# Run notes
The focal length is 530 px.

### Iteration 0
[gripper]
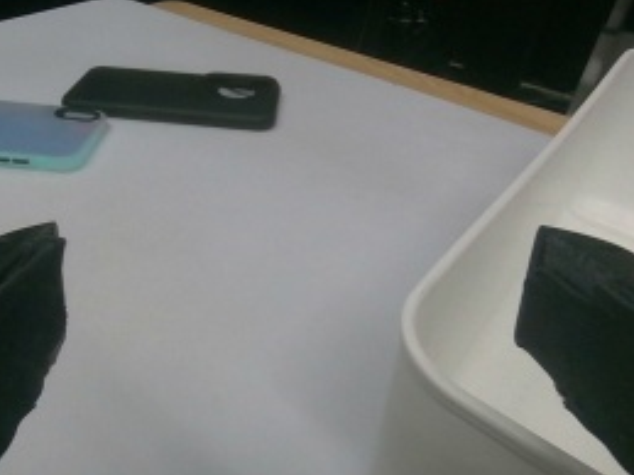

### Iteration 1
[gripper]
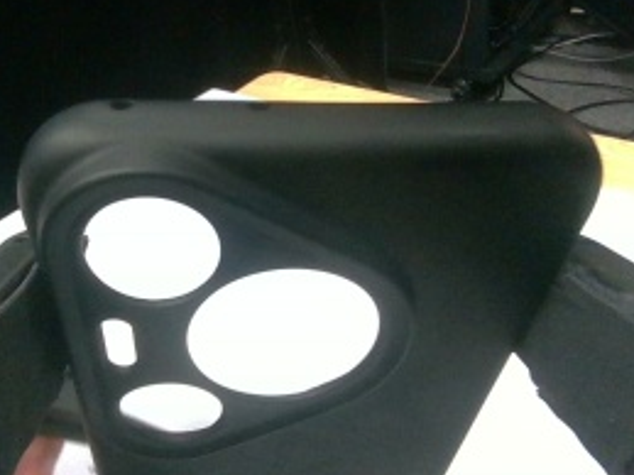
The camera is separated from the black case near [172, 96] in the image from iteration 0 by 0.396 m.
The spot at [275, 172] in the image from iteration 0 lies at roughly 0.345 m from the camera.
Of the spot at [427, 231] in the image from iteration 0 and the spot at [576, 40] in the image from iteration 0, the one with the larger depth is the spot at [576, 40] in the image from iteration 0.
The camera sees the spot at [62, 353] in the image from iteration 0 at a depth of 0.212 m.
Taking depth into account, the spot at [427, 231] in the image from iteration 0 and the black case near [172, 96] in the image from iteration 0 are 0.218 m apart.
